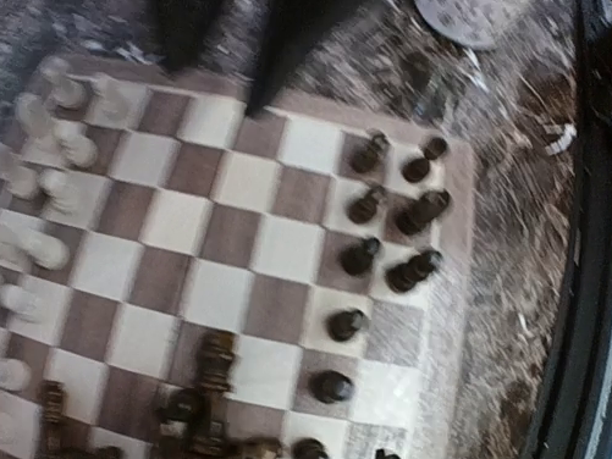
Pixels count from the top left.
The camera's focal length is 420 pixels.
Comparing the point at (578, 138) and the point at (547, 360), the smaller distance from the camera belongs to the point at (547, 360).
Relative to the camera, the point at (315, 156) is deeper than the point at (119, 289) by 1.6 inches.
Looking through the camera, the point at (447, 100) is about 11.4 inches away.
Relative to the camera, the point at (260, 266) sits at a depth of 7.9 inches.
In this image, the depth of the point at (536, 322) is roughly 9.4 inches.
